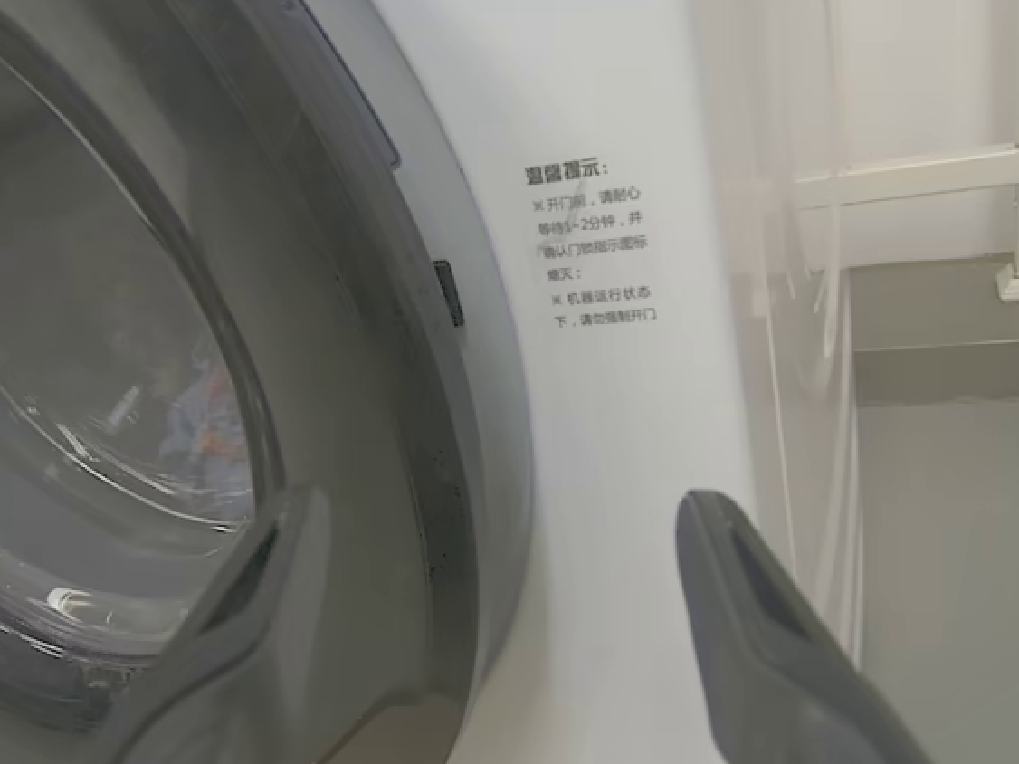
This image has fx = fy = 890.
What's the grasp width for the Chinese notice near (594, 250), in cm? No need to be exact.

about 3 centimeters

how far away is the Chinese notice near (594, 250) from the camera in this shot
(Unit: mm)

about 239 millimeters

